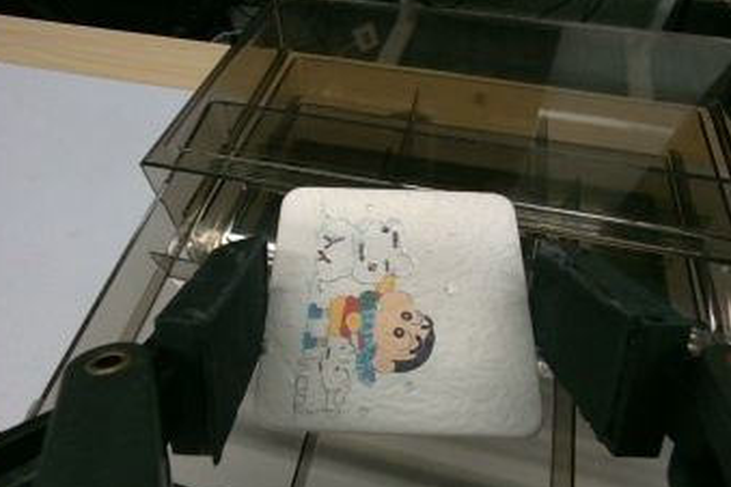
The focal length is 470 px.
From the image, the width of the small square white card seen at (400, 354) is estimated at 5.0 cm.
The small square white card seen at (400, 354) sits 8.7 cm from the camera.
